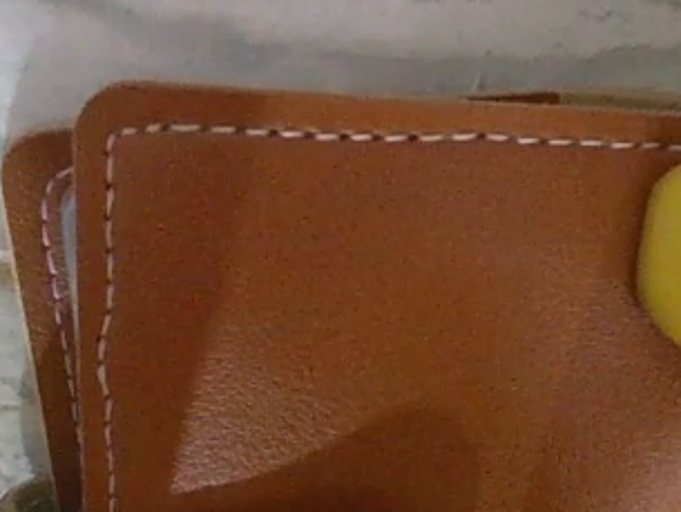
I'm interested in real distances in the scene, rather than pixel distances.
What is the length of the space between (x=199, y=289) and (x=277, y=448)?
0.018 m

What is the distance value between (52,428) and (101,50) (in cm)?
3.8

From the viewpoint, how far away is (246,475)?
0.086 m

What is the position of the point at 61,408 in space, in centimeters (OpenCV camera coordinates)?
(-2.8, 1.5, 8.7)

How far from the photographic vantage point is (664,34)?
0.331ft

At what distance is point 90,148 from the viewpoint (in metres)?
0.075

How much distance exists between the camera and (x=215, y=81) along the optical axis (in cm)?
8.8

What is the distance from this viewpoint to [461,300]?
3.29 inches

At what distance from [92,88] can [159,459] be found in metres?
0.037

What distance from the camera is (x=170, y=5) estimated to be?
84 millimetres

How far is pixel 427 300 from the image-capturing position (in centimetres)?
8.3

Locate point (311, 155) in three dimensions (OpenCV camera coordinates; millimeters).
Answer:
(-3, -9, 77)

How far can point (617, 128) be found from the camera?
8.1 centimetres

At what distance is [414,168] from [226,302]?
0.069ft

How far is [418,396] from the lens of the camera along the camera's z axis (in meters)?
0.086

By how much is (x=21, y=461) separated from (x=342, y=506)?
0.038m

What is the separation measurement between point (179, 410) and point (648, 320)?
0.154 ft

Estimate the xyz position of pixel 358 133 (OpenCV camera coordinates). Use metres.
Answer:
(0.001, -0.011, 0.077)
